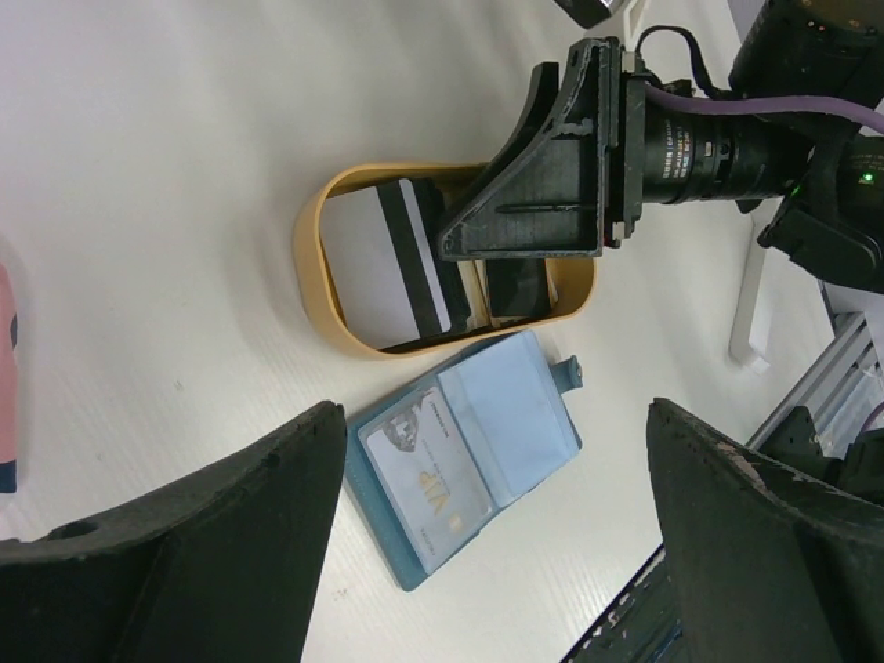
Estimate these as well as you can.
At full length, the thin card at (428, 475) measures close to 3.7 inches.
The image puts the thin card at (428, 475) at a depth of 13.7 inches.
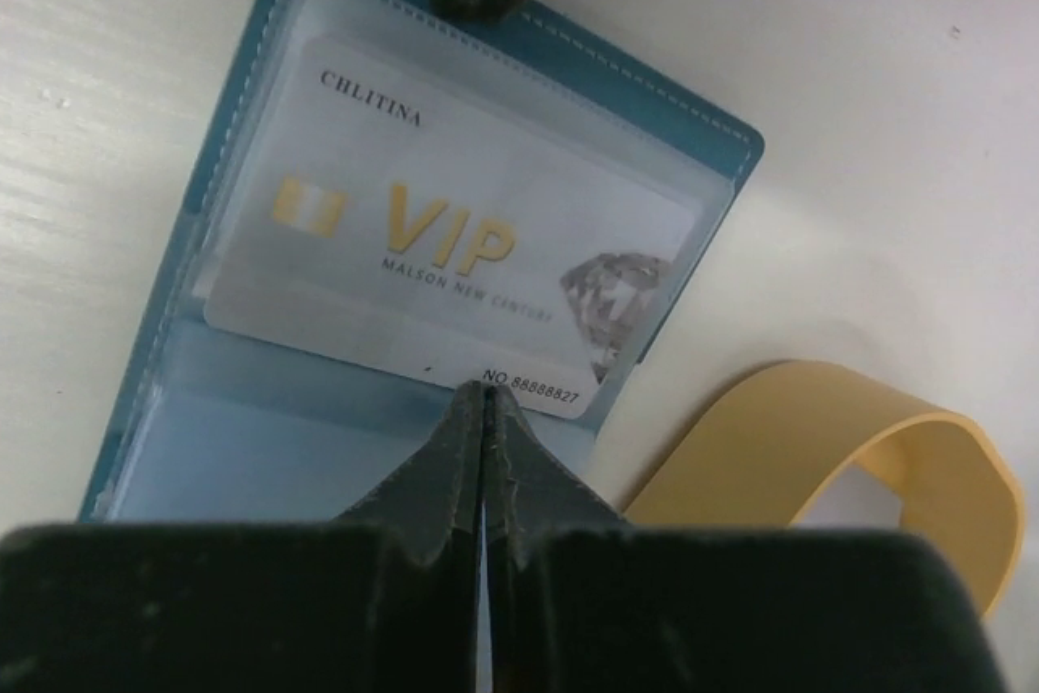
The image puts the pale credit card at (444, 250) at a depth of 5.2 inches.
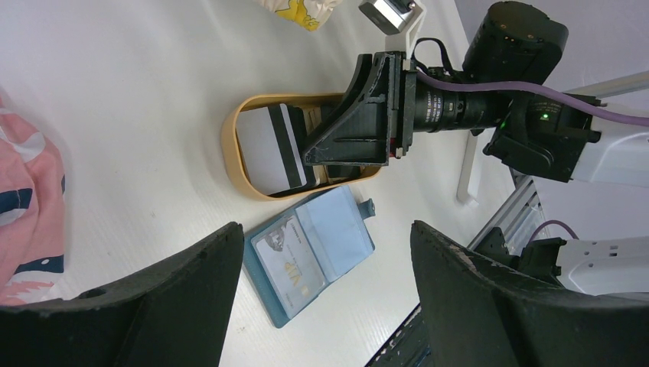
The image puts the thin card at (289, 263) at a depth of 13.7 inches.
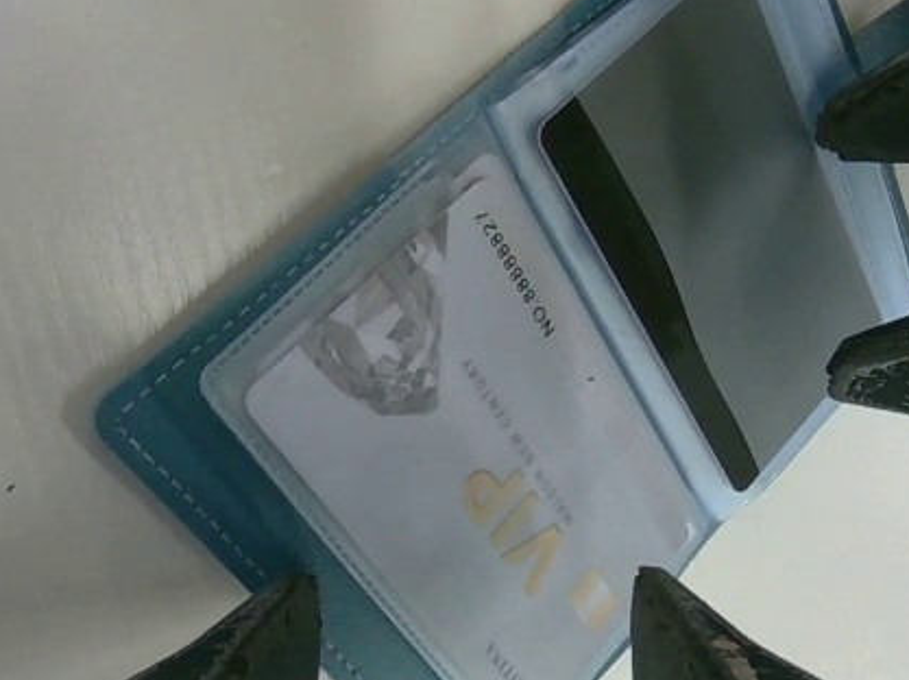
The image puts the card holder at (221, 447) at a depth of 5.5 inches.
